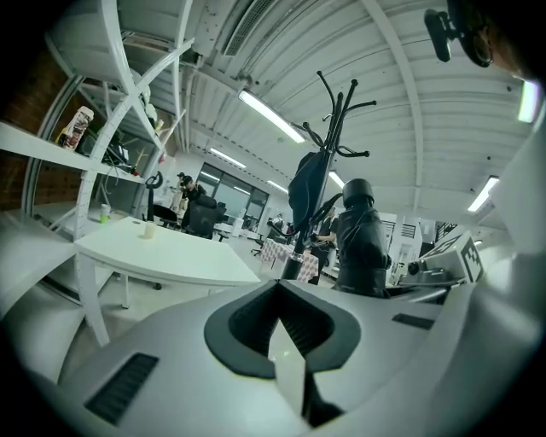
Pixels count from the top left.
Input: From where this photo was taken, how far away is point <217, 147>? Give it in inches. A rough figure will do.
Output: About 142 in
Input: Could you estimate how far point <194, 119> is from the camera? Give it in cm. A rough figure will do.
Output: About 256 cm
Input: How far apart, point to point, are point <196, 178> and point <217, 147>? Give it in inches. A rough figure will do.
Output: About 57 in
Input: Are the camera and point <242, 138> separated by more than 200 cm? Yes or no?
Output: Yes
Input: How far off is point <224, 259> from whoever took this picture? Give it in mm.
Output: About 708 mm
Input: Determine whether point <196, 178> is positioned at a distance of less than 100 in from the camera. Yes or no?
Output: No
